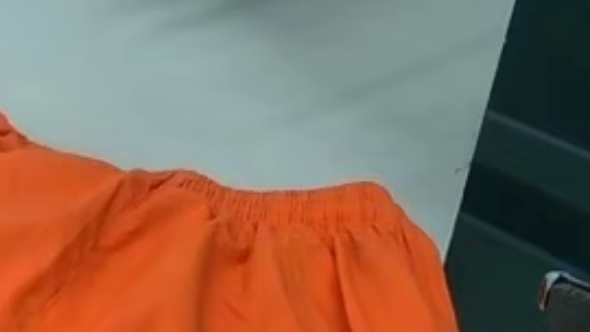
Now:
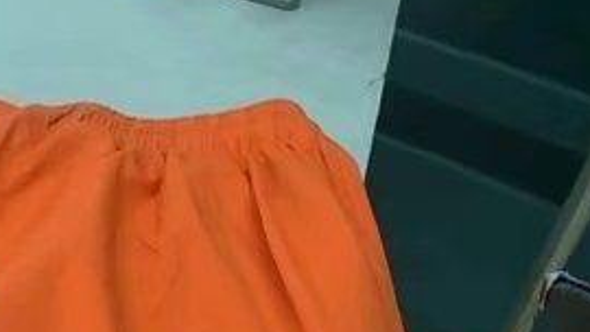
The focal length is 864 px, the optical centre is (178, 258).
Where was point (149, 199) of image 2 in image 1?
[238, 266]
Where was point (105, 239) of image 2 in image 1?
[196, 300]
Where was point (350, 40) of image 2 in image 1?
[440, 127]
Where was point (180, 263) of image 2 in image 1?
[263, 329]
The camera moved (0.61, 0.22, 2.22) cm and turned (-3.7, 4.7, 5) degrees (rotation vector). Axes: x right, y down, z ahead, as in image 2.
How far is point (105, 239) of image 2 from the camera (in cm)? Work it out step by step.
In image 1: (196, 300)
Lens distortion: small
Without the rotation = (196, 300) rotated by (3.7, -4.7, -5) degrees = (126, 246)
Disparity in x = 126 - 105 = 21 px
Pixels from centre = 126 - 178 = -52 px
Depth = (focal length * move right - pixels from centre * move ahead) / disparity = (864 * 0.61 - (-52) * 2.22) / 21 = (527.04 - (-115.44)) / 21 = 642.48 / 21 = 30.6 cm
